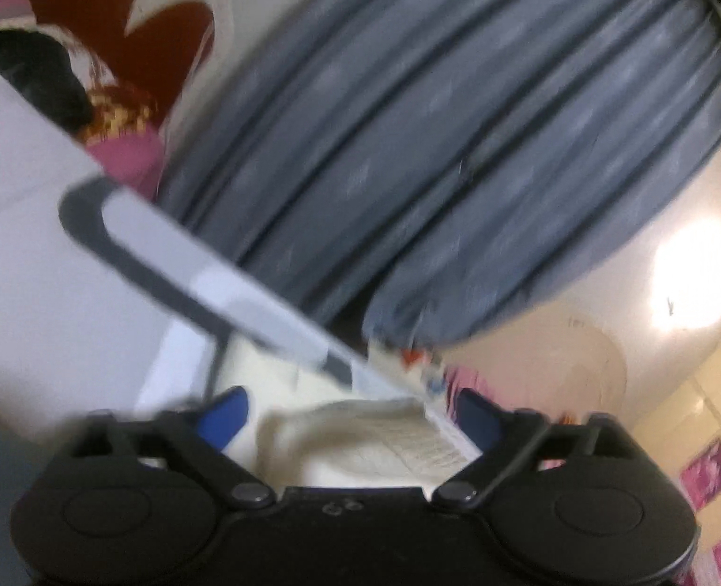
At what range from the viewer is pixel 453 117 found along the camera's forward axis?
979mm

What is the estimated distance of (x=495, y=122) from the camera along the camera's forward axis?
0.987 metres

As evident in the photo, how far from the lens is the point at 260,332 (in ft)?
0.746

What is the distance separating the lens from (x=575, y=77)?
895 millimetres

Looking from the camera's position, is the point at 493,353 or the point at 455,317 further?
the point at 493,353

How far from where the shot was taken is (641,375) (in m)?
1.676

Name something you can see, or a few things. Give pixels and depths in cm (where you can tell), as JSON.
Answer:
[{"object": "grey pleated curtain", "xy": [434, 144], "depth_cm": 102.8}, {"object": "pale grey sheet", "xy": [48, 281]}, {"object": "dark grey band", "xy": [142, 262]}, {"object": "cream knitted garment", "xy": [363, 445]}]

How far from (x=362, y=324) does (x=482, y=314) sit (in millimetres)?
452

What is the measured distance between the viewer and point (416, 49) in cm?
83.4

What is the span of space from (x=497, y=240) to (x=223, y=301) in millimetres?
1069

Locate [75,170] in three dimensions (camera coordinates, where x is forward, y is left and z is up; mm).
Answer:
(165, 191, 86)

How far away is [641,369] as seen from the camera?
5.424ft

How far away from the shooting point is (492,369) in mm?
1516

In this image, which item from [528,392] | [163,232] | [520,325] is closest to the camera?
[163,232]

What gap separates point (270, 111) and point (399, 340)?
855mm

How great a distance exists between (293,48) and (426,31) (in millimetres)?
392

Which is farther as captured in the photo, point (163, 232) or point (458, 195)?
point (458, 195)

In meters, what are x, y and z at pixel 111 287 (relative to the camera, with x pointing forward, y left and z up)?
(0.153, 0.133, 0.005)
